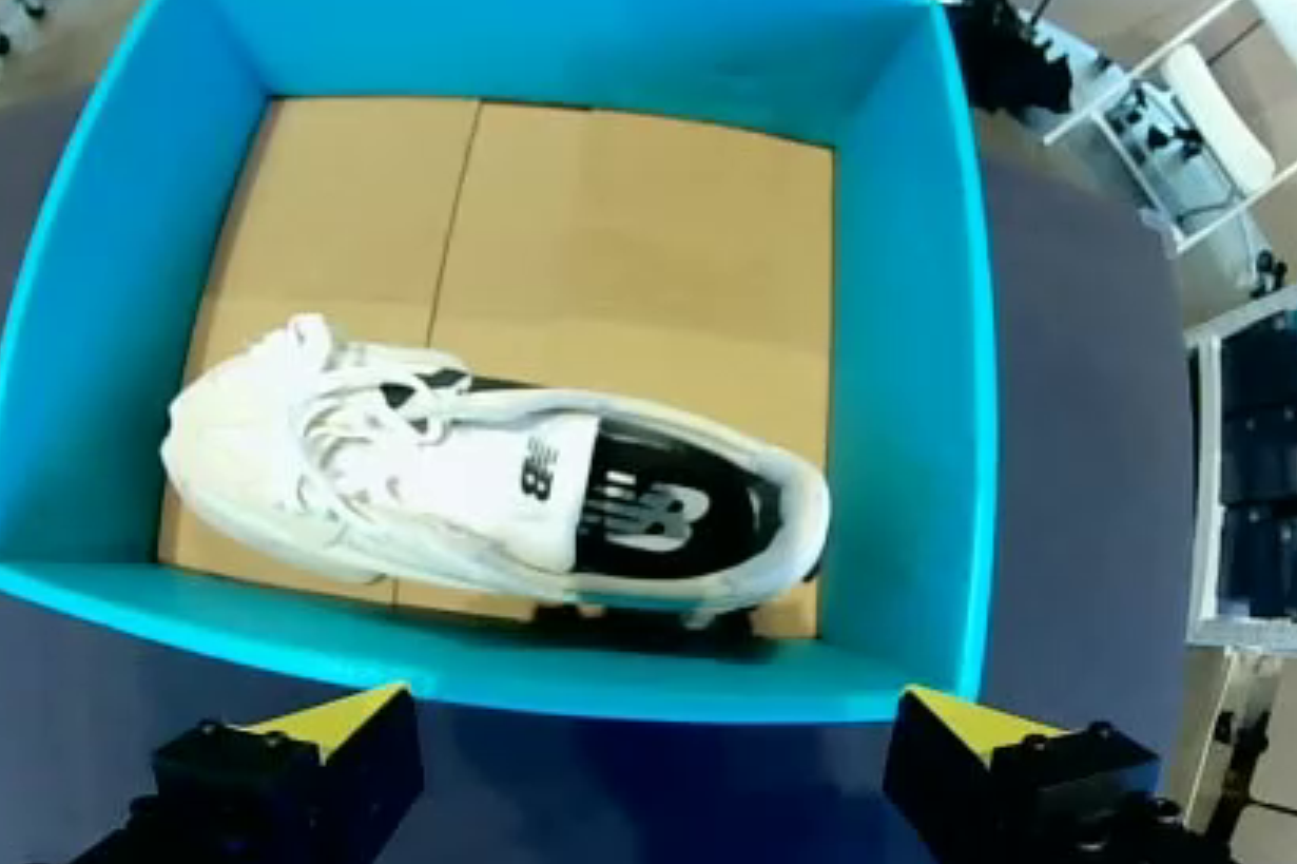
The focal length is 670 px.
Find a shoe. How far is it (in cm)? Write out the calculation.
Position in the image: (355, 460)
Edges: (469, 587), (520, 387)
Span in pixels = √((520 − 469)² + (587 − 387)²) = 206 px
True span ≈ 7.0 cm
Depth = focal length × true span ÷ span in pixels = 670 × 7.0 ÷ 206 = 22.8 cm
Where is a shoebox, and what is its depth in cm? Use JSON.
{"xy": [608, 58], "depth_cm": 30.3}
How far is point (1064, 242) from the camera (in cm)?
38.9
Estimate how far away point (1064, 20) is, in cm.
130.5
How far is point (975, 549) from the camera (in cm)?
20.0
